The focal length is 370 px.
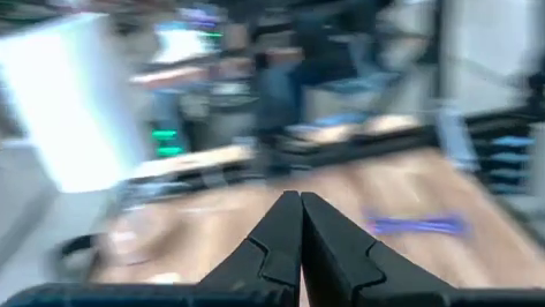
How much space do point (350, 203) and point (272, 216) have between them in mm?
662

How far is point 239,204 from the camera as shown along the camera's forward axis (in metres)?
0.786

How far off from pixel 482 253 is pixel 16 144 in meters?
4.236

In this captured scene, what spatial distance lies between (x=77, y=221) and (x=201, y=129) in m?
1.012

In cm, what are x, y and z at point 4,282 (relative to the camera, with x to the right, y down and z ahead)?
(-145.1, 69.4, 198.2)

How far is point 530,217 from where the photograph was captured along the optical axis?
5.603 feet

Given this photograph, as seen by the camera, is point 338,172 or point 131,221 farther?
point 338,172

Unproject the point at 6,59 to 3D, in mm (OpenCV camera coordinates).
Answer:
(-360, -127, 495)

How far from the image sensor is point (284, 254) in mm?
69

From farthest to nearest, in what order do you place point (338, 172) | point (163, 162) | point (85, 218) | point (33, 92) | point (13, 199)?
point (13, 199) → point (85, 218) → point (163, 162) → point (338, 172) → point (33, 92)

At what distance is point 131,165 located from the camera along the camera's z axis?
2.009ft

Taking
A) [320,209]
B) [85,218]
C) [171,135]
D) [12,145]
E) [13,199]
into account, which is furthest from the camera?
[12,145]

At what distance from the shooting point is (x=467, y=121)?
877mm

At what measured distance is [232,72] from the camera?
1.867 metres

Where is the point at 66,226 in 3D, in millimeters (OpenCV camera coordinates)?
(-1303, 462, 2330)

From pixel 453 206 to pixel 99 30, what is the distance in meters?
0.650

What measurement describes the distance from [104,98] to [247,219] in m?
0.344

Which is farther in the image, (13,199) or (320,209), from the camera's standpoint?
(13,199)

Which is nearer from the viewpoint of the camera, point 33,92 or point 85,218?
point 33,92

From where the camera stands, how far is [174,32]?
7.400 ft

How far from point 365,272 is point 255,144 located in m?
0.815

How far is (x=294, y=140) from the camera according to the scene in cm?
89.3

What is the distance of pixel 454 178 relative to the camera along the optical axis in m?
0.739
